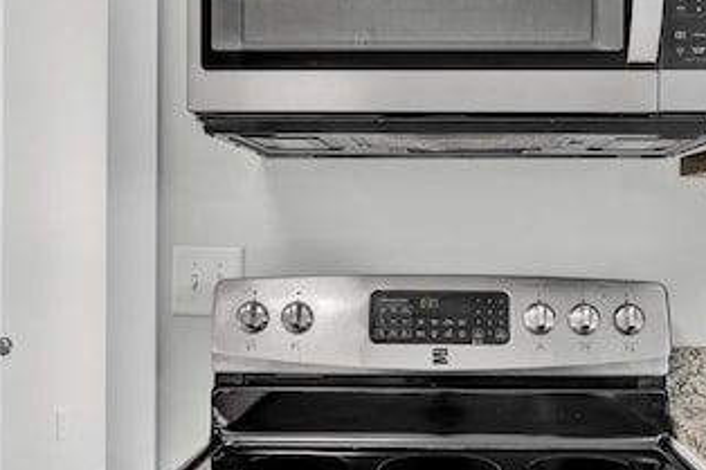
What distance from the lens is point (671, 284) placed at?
1.60 m

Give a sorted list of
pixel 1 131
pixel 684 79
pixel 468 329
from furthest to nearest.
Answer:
pixel 1 131 > pixel 468 329 > pixel 684 79

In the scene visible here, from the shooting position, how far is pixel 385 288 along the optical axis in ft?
5.01

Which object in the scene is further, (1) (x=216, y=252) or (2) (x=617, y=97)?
(1) (x=216, y=252)

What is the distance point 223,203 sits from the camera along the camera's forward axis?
1.69 meters

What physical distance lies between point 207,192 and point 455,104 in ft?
1.93

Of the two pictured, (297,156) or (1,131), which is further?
(1,131)

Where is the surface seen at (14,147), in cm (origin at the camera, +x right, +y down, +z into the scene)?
(-118, -31, 342)

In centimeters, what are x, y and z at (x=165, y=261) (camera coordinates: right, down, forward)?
(-33, 5, 169)

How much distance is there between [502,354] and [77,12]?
3090 millimetres

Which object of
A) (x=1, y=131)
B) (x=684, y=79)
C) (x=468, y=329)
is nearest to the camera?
(x=684, y=79)

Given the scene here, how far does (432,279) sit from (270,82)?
45 centimetres

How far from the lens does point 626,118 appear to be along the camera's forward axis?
126cm

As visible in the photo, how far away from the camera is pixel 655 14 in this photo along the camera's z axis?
120 cm

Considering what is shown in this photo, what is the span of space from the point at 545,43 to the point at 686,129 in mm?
239

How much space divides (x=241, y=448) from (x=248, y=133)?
1.70 feet

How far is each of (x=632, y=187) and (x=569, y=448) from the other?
18.6 inches

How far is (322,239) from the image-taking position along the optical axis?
1669mm

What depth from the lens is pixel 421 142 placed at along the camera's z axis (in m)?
1.47

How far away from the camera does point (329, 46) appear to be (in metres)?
1.27

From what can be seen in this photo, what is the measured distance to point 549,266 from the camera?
1622 mm

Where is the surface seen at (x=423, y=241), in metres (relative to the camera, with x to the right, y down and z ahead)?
(0.13, 0.01, 1.65)

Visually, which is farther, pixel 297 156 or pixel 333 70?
pixel 297 156
